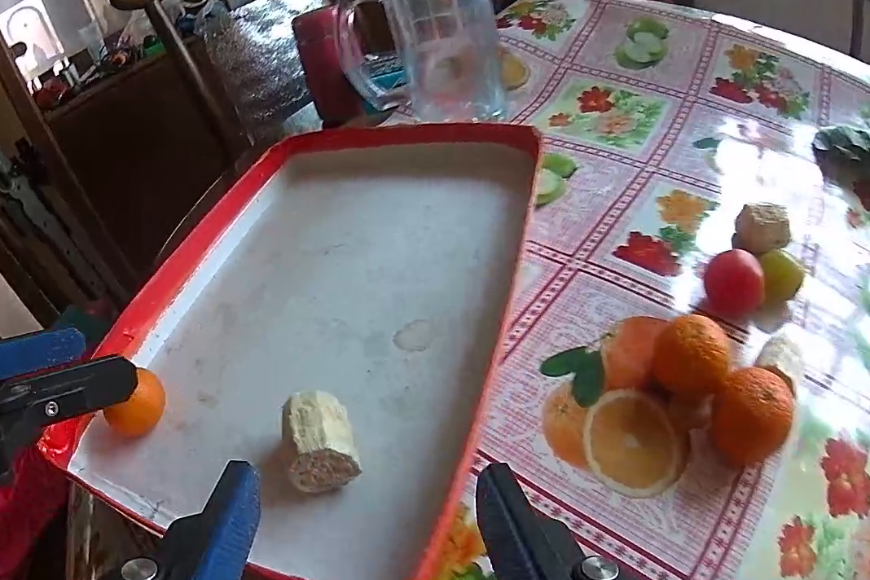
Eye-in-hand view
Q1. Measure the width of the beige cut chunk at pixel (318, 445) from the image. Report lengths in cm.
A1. Approx. 2.5 cm.

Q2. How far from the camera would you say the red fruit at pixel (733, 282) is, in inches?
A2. Approx. 7.2 in.

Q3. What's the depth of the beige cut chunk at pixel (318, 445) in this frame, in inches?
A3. Approx. 7.0 in.

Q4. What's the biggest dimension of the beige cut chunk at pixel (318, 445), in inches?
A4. Approx. 1.6 in.

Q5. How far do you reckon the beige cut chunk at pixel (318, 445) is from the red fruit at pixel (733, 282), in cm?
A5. Approx. 19.7 cm.

